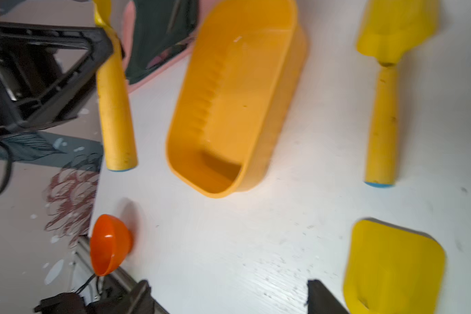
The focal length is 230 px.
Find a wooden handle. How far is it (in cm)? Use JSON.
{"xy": [383, 133], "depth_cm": 20.9}
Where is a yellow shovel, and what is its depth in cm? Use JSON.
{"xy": [401, 14], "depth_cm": 21.4}
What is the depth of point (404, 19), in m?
0.21
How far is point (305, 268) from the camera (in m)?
0.26
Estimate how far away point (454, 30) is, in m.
0.21
